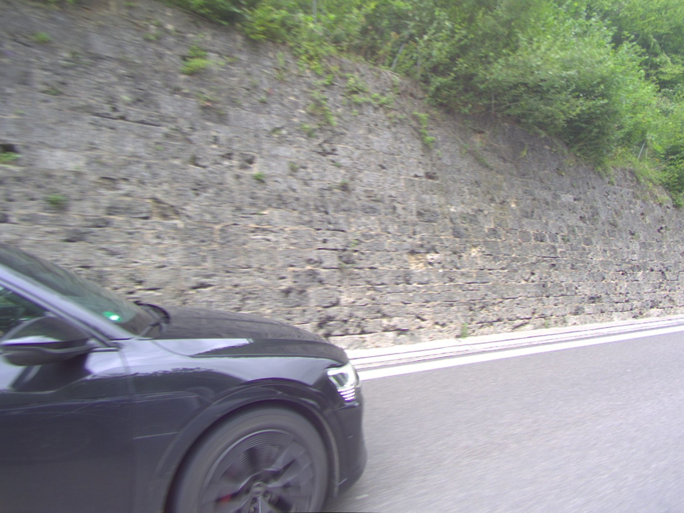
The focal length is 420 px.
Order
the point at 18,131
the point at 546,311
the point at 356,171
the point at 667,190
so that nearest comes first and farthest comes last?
the point at 18,131 < the point at 356,171 < the point at 546,311 < the point at 667,190

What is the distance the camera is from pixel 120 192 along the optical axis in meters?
5.28

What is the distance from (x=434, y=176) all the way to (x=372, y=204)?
5.82 feet

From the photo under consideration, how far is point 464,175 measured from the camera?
29.2 ft

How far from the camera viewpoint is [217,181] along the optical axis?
6.02 meters

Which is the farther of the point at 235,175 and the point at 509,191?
the point at 509,191

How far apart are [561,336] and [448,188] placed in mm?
3486

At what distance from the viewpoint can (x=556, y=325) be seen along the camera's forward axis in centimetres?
932

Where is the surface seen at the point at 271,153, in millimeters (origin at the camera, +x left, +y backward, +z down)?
(1109, -6557, -1550)

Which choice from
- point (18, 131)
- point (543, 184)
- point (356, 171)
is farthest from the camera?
point (543, 184)

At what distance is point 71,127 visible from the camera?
517 centimetres

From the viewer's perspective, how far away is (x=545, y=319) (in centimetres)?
923

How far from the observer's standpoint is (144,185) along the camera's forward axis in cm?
541

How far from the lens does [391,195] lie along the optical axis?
770 cm

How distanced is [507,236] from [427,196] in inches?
91.9

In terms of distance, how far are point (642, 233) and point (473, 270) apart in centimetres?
772

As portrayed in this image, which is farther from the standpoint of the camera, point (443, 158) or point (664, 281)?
point (664, 281)

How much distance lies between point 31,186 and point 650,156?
57.7 ft

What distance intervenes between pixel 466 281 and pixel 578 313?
3.71 m

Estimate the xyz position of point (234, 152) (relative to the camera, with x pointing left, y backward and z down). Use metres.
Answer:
(1.60, -6.20, -1.48)

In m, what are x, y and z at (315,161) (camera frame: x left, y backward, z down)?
(0.44, -6.93, -1.50)

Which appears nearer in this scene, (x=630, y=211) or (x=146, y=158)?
(x=146, y=158)

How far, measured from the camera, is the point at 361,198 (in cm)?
728
